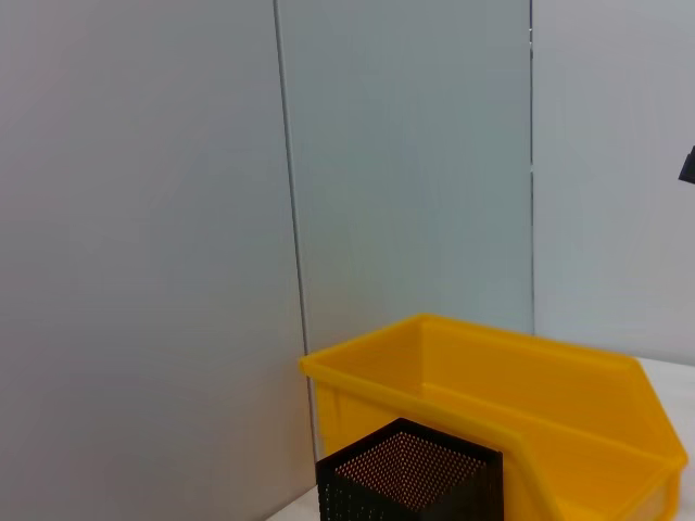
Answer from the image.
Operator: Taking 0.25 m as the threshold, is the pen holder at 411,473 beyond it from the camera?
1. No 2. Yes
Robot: 2
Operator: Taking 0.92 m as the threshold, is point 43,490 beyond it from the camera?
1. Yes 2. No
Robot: 2
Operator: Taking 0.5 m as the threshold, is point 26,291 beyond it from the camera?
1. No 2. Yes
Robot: 1
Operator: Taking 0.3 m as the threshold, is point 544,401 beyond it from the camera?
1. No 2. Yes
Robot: 2
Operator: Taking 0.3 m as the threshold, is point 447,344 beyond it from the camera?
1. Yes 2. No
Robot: 1
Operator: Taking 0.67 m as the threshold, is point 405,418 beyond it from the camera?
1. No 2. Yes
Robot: 1
